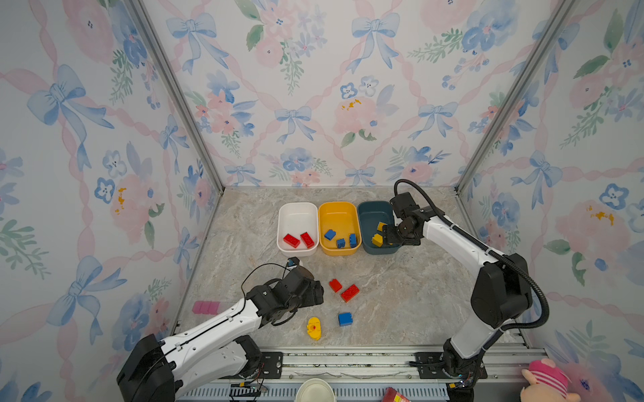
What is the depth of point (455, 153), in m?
1.120
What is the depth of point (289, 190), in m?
1.223
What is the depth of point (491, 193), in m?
1.044
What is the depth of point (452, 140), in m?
1.064
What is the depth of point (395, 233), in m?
0.813
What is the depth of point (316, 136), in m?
1.055
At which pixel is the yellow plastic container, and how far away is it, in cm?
(339, 228), 106.2 cm
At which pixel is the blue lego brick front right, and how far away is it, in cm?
(331, 233), 104.9 cm
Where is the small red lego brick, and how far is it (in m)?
(336, 286), 0.913 m
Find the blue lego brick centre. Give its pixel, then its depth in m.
(345, 319), 0.843 m
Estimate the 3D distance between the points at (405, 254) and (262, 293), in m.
0.630
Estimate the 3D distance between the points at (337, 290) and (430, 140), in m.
0.729
